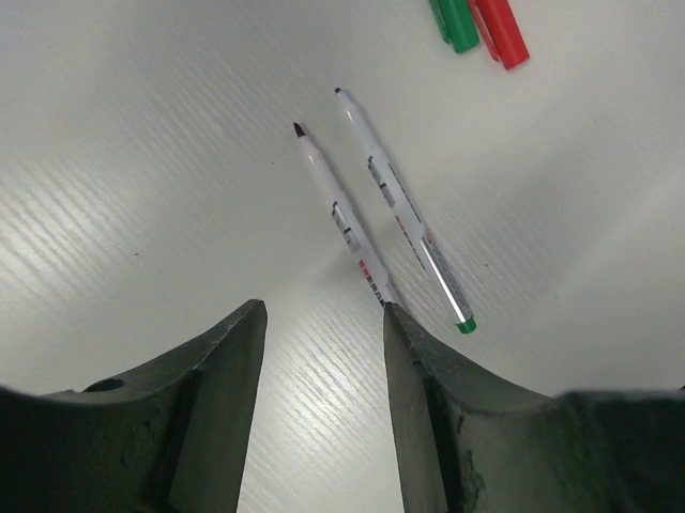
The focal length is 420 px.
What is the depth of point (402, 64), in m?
0.18
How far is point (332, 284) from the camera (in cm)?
20.0
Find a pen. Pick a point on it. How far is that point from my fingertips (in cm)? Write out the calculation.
Where the fingertips would meet: pixel (344, 312), depth ≈ 14.9 cm
Pen: pixel (412, 224), depth ≈ 19.2 cm
Forward = object depth - fingertip depth = 19.2 - 14.9 = 4.3 cm
Right of the fingertips ≈ 3.1 cm
Down from the fingertips ≈ -3.4 cm
Distance = √(forward² + right² + down²) = √(4.3² + 3.1² + (-3.4)²) = 6.3 cm
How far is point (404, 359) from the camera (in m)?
0.10
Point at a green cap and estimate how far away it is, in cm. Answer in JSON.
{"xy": [467, 326], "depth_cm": 20.4}
